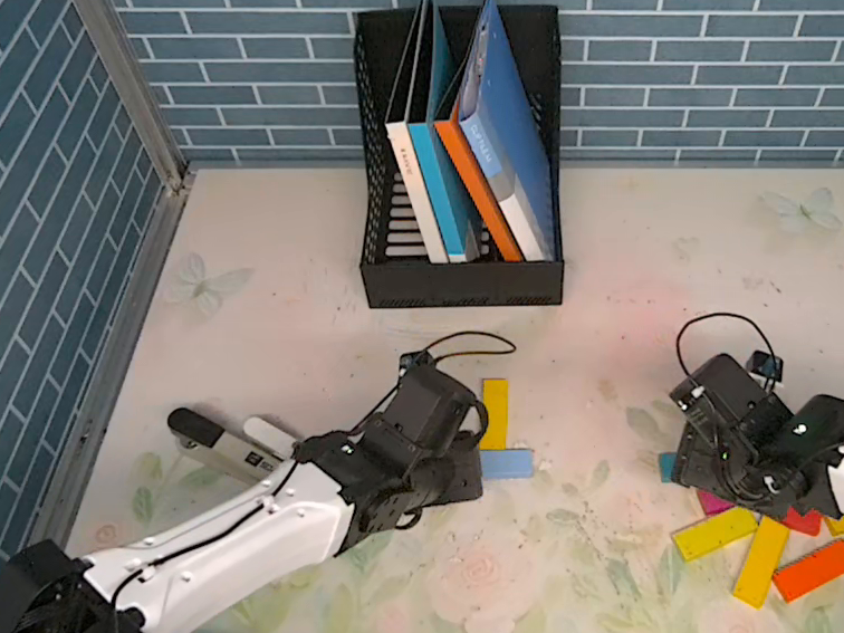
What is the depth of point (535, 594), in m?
0.85
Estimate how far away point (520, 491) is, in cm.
91.5
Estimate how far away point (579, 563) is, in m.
0.87
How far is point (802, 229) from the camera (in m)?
1.18
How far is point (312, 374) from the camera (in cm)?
101.1
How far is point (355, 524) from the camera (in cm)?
60.4
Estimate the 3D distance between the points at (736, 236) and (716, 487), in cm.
47.2
